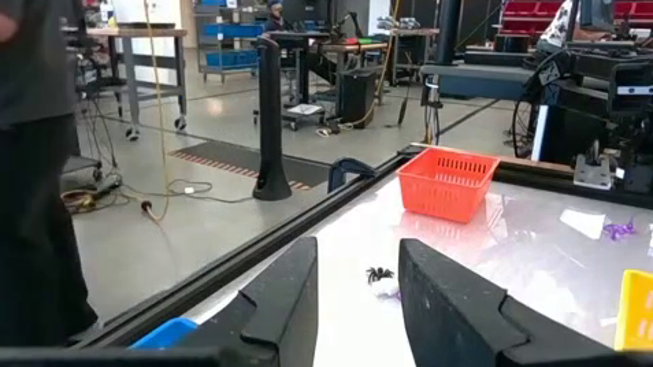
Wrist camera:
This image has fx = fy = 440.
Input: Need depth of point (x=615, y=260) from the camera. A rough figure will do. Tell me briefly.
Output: The z-distance from the camera to point (x=615, y=260) is 48 cm.
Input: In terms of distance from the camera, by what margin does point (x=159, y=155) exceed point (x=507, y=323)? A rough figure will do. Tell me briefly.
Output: Subtracting the depth of point (x=507, y=323) from that of point (x=159, y=155) gives 373 cm.
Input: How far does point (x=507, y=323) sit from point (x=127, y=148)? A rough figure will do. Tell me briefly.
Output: From point (x=127, y=148) to point (x=507, y=323) it is 433 cm.
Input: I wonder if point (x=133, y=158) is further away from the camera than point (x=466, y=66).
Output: yep
